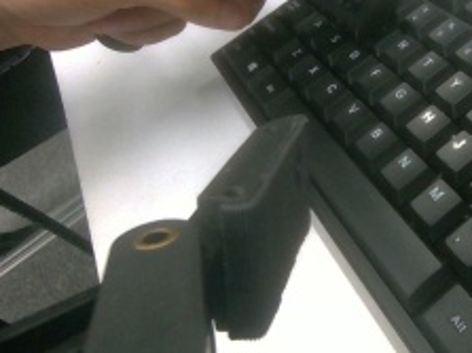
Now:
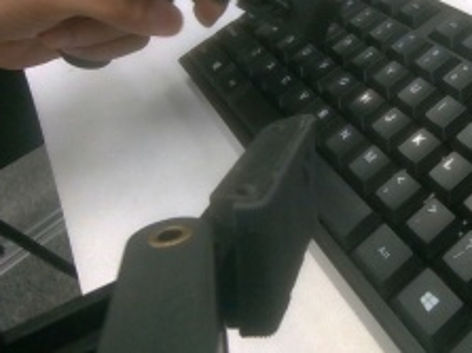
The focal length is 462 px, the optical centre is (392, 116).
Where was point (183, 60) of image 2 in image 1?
[215, 57]
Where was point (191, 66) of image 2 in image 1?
[223, 64]
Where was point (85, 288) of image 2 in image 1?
hidden
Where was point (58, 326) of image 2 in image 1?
on the gripper
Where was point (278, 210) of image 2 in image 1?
on the gripper
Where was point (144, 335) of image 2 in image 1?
on the gripper
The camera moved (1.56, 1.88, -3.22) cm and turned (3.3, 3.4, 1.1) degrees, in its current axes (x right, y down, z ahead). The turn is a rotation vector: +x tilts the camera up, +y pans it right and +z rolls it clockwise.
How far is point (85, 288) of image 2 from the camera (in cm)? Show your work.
In image 1: hidden, so can't triangulate
Estimated depth ~ 20.7 cm
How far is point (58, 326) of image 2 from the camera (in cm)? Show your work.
In image 1: it moves with the camera, so can't triangulate
Estimated depth ~ 6.2 cm
